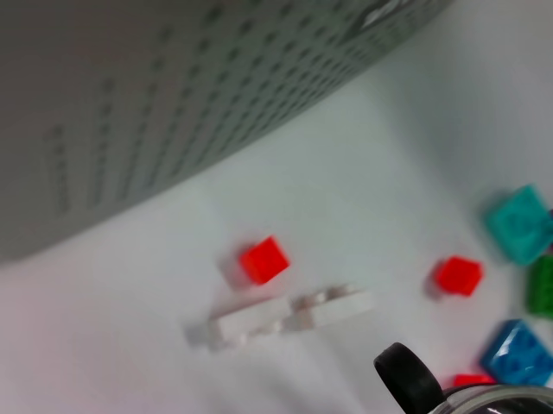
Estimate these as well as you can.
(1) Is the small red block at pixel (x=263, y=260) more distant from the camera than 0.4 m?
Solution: No.
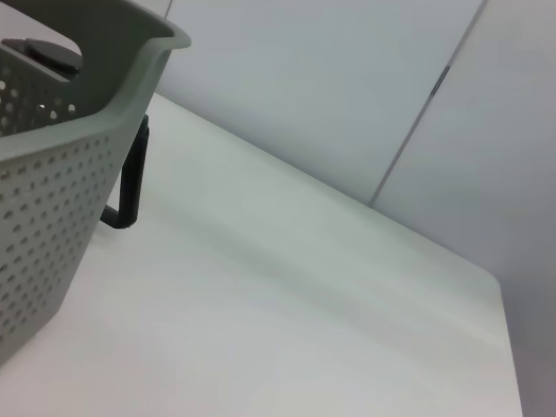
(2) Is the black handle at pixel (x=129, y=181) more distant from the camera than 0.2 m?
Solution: Yes.
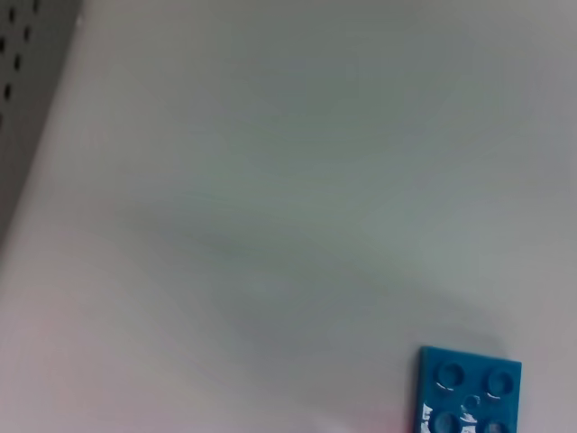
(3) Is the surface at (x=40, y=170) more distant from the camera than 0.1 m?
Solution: Yes.
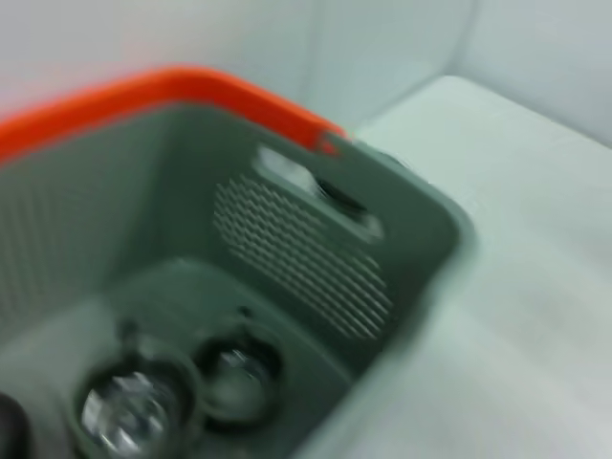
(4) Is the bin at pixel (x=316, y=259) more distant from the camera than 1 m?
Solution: No.
